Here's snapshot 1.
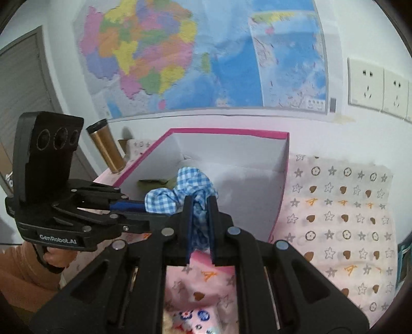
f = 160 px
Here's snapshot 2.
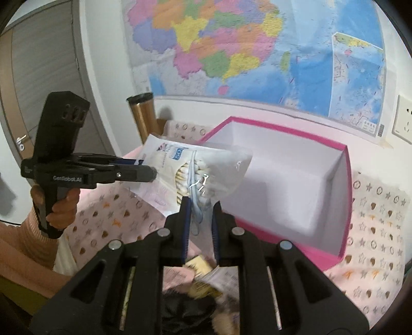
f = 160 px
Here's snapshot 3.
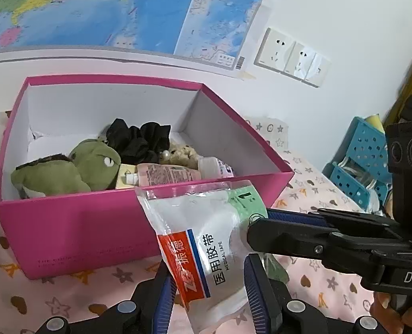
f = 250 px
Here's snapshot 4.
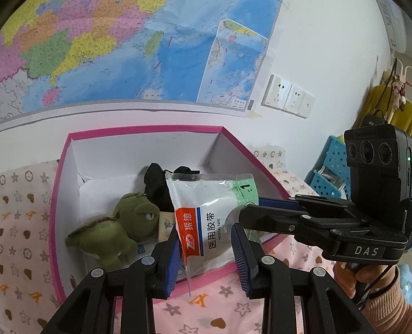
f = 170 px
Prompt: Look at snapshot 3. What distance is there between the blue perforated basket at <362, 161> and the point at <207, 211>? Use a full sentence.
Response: Taking depth into account, the blue perforated basket at <362, 161> and the point at <207, 211> are 91.0 cm apart.

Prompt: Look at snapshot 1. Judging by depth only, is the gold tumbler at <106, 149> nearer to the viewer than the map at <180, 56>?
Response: Nope.

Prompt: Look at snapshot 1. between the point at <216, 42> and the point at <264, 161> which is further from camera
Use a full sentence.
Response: As for the point at <216, 42> and the point at <264, 161>, the farther away is the point at <264, 161>.

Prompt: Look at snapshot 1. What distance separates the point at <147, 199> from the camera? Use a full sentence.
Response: The estimated depth of the point at <147, 199> from the camera is 13.5 cm.

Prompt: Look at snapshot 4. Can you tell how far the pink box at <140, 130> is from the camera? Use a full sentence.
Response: Along the camera's viewing axis, the pink box at <140, 130> is 27.2 cm out.

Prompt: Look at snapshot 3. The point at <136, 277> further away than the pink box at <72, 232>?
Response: Yep.

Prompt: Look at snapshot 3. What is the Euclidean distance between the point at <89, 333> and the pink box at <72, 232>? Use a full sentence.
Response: The straight-line distance between the point at <89, 333> and the pink box at <72, 232> is 11.8 cm.

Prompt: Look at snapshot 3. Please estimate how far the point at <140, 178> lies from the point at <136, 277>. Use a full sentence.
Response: As the crow flies, the point at <140, 178> to the point at <136, 277> is 10.6 cm.

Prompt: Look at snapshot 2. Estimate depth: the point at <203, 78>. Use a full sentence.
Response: The point at <203, 78> has a depth from the camera of 41.0 cm.

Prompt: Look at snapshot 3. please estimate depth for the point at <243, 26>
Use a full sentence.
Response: Seen from the camera, the point at <243, 26> lies at a depth of 40.7 cm.

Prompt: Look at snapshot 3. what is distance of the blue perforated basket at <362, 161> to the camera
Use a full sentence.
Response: The blue perforated basket at <362, 161> is at a depth of 80.5 cm.

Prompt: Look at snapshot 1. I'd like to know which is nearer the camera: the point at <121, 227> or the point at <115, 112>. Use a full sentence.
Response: Between the point at <121, 227> and the point at <115, 112>, the one closer to the camera is the point at <121, 227>.

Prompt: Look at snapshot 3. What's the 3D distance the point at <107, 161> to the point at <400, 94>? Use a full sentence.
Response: A string stretched from the point at <107, 161> to the point at <400, 94> would measure 131.7 cm.

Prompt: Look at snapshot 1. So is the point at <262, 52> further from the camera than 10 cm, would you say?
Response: Yep.

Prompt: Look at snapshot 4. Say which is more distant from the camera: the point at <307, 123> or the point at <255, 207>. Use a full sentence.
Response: Comparing the point at <255, 207> and the point at <307, 123>, the more distant object is the point at <307, 123>.

